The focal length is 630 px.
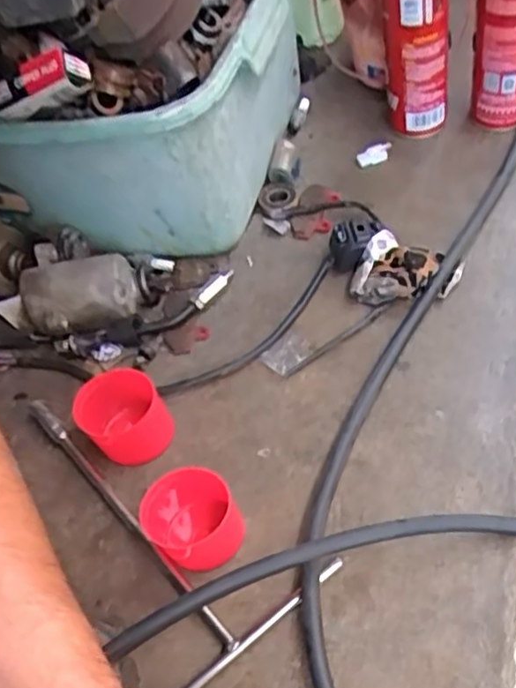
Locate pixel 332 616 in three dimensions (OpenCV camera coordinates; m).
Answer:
(0.051, 0.198, 0.432)

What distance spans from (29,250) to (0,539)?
413 millimetres

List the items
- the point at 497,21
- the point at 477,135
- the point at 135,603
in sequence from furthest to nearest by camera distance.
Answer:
the point at 477,135 > the point at 497,21 > the point at 135,603

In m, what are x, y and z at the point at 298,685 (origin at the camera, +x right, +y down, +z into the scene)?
(0.024, 0.239, 0.407)

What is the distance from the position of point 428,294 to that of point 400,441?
0.166 meters

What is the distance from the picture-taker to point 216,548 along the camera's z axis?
0.492 meters

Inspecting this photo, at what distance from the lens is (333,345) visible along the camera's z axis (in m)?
0.614

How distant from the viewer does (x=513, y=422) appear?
508 millimetres

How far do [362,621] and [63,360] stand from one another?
0.395 metres

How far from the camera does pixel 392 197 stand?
737 millimetres

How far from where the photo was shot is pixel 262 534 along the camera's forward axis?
50.0 centimetres

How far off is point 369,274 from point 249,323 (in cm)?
12.5

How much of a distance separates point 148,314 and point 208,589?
1.107 feet

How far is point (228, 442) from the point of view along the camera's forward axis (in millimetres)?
562

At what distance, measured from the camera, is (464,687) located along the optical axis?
37.5 centimetres

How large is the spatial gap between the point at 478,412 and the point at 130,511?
307 millimetres

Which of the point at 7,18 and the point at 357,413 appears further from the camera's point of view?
the point at 7,18

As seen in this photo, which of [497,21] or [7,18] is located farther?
[497,21]

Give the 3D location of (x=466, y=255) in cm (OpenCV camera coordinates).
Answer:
(21.1, -8.5, 65.5)

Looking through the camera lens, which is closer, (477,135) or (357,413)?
(357,413)

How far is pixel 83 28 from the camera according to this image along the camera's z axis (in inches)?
24.46

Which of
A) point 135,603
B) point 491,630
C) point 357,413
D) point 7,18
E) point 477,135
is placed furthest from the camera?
point 477,135

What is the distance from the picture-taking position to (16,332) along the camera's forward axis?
707 mm
